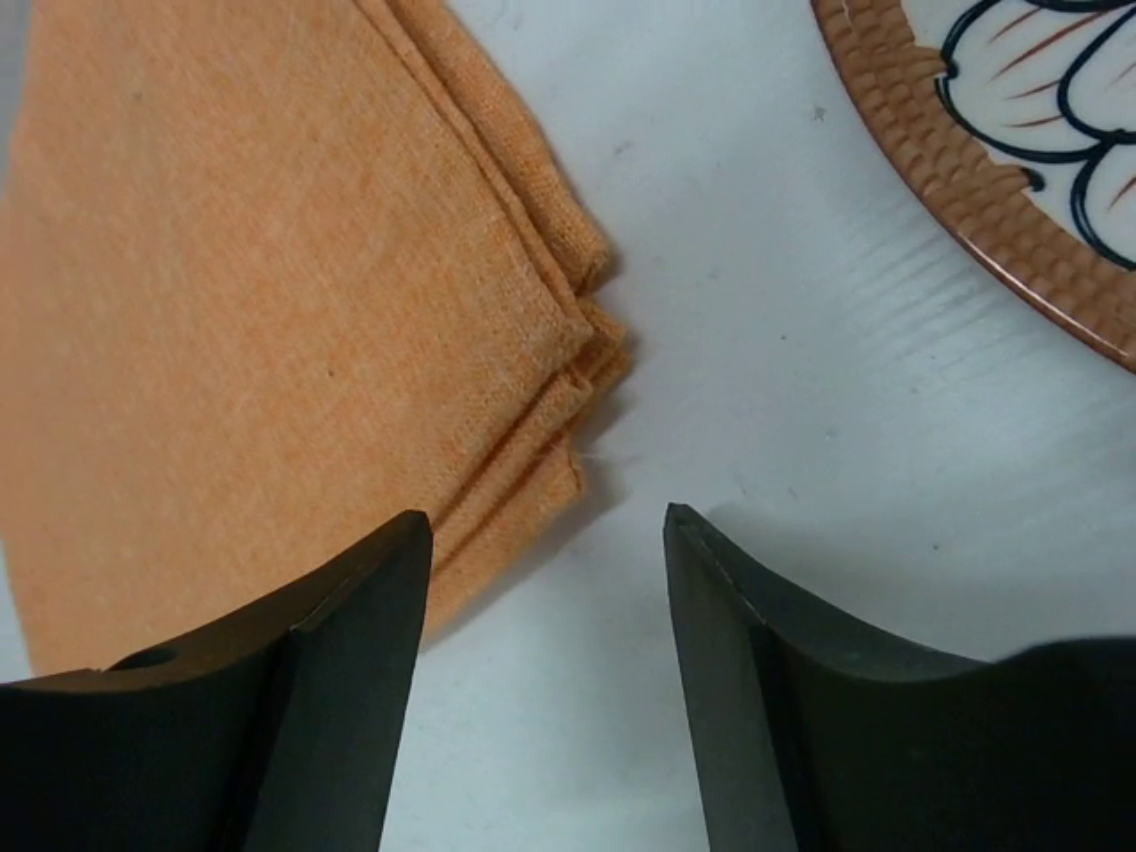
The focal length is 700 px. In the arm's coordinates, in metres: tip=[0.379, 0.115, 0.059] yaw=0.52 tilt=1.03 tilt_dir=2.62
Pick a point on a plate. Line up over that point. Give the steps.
Plate: at (1000, 102)
Going straight down, the gripper lands at: (631, 504)
Error right in the picture ≈ 0.082 m
Error up in the picture ≈ 0.067 m
Picture right, in the arm's axes = (cos(yaw), sin(yaw)) = (cos(0.52), sin(0.52)) = (0.868, 0.497)
Picture up, in the arm's axes = (-sin(yaw), cos(yaw)) = (-0.497, 0.868)
Move = error right × picture right + error up × picture up = 0.082 × (0.868, 0.497) + 0.067 × (-0.497, 0.868) = (0.038, 0.099) m
New position = tip + move = (0.379, 0.115) + (0.038, 0.099) = (0.417, 0.214) m
Length of the move = √(0.038² + 0.099²) = 0.106 m
Already lined up (within 0.02 m)? 0.106 ≥ 0.02, so no
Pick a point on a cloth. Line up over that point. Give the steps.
Cloth: at (302, 252)
Going straight down, the gripper lands at: (631, 504)
Error right in the picture ≈ -0.121 m
Error up in the picture ≈ 0.077 m
Picture right, in the arm's axes = (cos(yaw), sin(yaw)) = (cos(0.52), sin(0.52)) = (0.868, 0.497)
Picture up, in the arm's axes = (-sin(yaw), cos(yaw)) = (-0.497, 0.868)
Move = error right × picture right + error up × picture up = -0.121 × (0.868, 0.497) + 0.077 × (-0.497, 0.868) = (-0.143, 0.007) m
New position = tip + move = (0.379, 0.115) + (-0.143, 0.007) = (0.236, 0.122) m
Length of the move = √((-0.143)² + 0.007²) = 0.143 m
Already lined up (within 0.02 m)? 0.143 ≥ 0.02, so no
